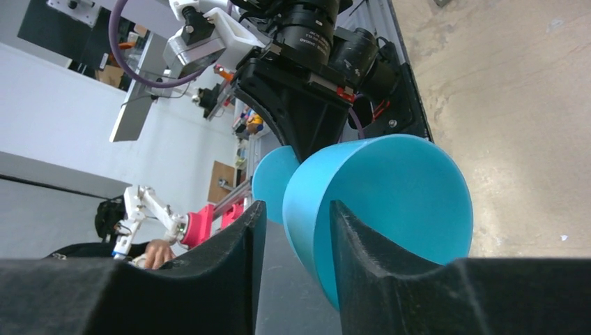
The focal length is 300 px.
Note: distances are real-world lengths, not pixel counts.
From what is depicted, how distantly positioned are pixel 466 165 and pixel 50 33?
3.934 feet

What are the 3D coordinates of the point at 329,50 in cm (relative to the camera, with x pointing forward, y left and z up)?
(28.1, -2.6, 11.3)

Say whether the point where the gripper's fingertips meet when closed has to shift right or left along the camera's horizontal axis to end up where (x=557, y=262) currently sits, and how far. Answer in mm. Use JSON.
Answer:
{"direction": "right", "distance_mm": 31}

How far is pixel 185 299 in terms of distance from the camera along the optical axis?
0.050m

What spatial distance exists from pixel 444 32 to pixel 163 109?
283.4cm

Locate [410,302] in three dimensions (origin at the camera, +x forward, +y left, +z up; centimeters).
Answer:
(4.9, -1.8, -2.1)

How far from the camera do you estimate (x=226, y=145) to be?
3141 mm

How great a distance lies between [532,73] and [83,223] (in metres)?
2.835

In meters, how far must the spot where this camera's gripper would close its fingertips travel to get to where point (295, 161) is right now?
0.134

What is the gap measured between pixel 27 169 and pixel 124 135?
1656 millimetres

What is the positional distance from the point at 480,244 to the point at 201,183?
2666 millimetres

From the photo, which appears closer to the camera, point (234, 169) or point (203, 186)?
point (203, 186)

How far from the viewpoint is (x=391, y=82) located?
0.523m

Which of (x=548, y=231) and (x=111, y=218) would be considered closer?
(x=548, y=231)

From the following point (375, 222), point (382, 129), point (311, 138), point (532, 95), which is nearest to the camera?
point (375, 222)

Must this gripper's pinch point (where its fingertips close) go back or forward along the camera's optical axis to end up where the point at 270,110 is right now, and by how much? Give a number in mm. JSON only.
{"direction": "forward", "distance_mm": 126}

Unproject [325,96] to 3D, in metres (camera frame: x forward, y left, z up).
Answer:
(0.270, -0.021, 0.068)

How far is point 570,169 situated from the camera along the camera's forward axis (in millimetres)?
306

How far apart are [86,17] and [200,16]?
99.6 cm

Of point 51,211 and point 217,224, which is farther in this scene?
point 51,211

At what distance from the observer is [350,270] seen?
0.088 metres

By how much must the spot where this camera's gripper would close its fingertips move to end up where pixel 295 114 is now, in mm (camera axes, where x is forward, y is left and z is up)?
(118, 4, 67)

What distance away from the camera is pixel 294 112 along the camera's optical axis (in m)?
0.267

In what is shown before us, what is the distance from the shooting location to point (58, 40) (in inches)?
36.79

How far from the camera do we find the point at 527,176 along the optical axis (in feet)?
1.099

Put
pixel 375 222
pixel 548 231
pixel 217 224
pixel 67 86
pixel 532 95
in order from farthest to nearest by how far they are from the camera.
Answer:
pixel 67 86
pixel 217 224
pixel 532 95
pixel 548 231
pixel 375 222

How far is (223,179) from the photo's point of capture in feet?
9.657
